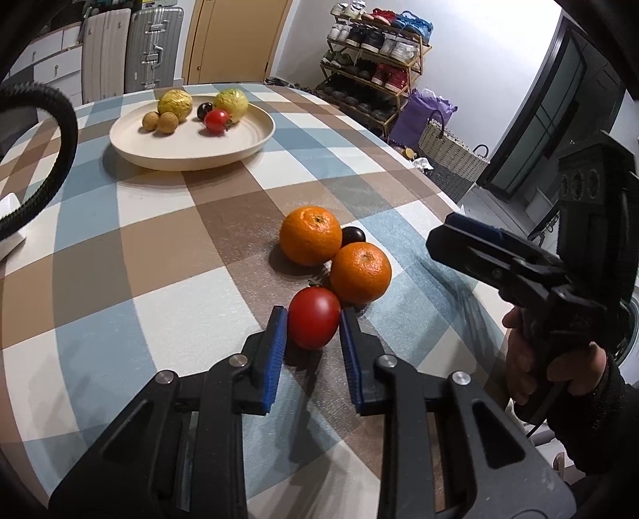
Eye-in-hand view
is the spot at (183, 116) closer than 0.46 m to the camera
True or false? True
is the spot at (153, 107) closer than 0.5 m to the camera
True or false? True
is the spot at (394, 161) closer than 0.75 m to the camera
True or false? True
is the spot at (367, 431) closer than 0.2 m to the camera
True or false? True
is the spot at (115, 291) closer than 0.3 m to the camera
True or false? True
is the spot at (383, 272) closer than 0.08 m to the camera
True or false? False
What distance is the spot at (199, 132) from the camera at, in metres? I'd estimate 0.28 m.
